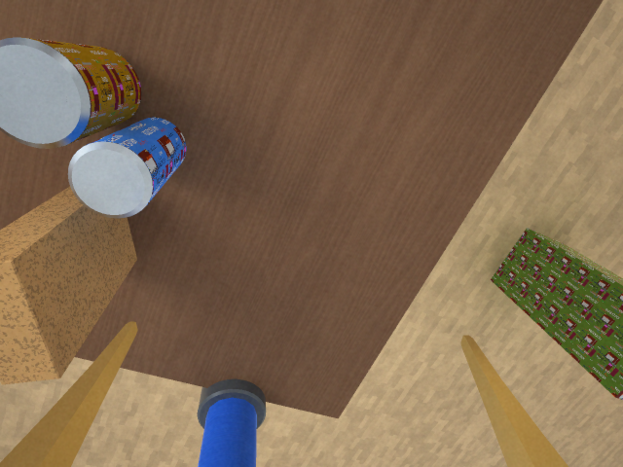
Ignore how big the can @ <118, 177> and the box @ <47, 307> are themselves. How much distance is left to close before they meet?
2.9 cm
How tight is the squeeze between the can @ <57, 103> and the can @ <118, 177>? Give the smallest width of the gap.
0.7 cm
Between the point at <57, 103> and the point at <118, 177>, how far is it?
5.6 cm
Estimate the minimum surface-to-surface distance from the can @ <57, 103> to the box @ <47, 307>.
5.3 cm
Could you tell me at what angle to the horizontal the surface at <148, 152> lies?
90 degrees
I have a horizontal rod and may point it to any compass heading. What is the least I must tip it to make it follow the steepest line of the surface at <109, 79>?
90 degrees
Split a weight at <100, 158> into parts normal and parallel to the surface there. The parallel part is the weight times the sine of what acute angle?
0 degrees
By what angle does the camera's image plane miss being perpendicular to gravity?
25 degrees
